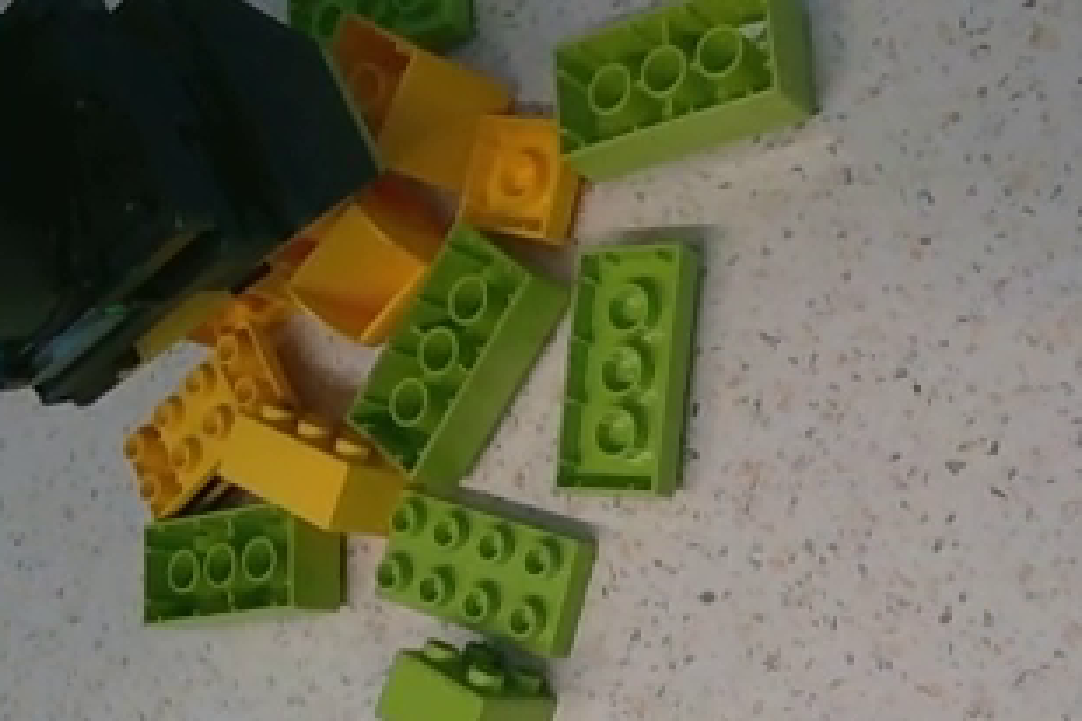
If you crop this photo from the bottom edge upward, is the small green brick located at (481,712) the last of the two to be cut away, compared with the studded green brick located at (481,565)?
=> no
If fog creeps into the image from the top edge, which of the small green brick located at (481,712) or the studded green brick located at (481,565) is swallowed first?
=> the studded green brick
